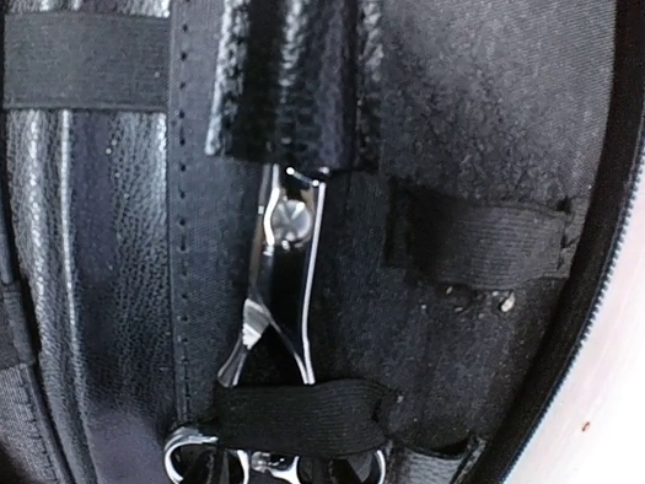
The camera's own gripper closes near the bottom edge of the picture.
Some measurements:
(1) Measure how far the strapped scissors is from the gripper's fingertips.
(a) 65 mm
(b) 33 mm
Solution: (a)
